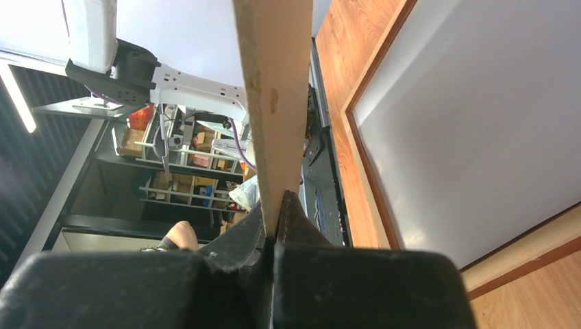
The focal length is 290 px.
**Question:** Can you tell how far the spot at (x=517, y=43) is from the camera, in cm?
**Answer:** 24.1 centimetres

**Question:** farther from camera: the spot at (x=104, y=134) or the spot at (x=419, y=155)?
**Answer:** The spot at (x=104, y=134)

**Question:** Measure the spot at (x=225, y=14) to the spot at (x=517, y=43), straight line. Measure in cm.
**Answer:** 71.3 centimetres

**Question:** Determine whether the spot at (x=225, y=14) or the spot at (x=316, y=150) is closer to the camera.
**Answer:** The spot at (x=316, y=150)

